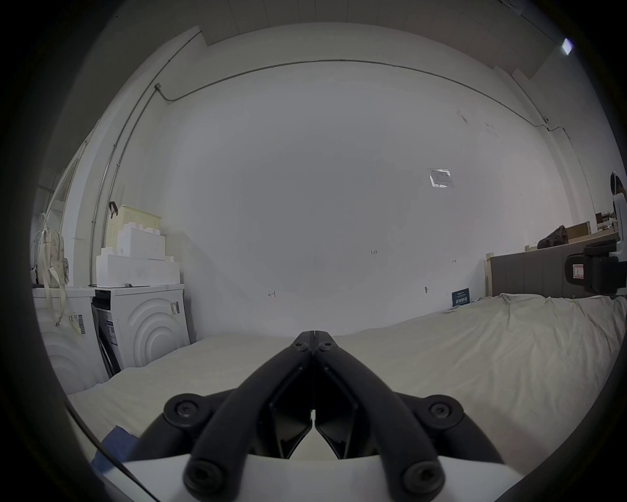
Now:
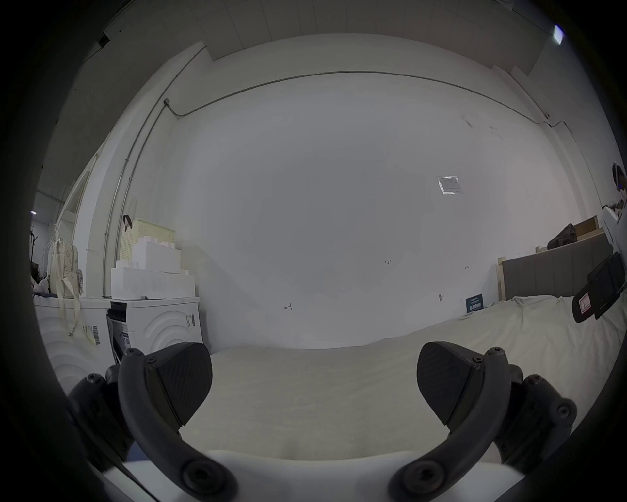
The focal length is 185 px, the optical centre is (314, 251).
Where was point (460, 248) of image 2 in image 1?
[448, 241]
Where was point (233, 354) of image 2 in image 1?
[216, 341]
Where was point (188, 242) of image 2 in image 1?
[174, 229]
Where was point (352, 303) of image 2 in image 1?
[336, 292]
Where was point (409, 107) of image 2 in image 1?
[404, 98]
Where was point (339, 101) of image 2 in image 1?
[333, 88]
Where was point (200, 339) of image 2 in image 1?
[184, 326]
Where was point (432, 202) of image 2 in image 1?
[421, 193]
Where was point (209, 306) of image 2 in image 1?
[194, 293]
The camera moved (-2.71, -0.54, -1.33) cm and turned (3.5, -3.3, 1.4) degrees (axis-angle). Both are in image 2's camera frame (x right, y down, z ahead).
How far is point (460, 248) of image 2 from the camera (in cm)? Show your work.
Match in image 1: (448, 241)
Lens distortion: too large to triangulate
Estimated depth ≈ 105.1 cm
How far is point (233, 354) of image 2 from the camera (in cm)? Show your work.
Match in image 1: (216, 341)
Lens distortion: too large to triangulate
Estimated depth ≈ 89.3 cm
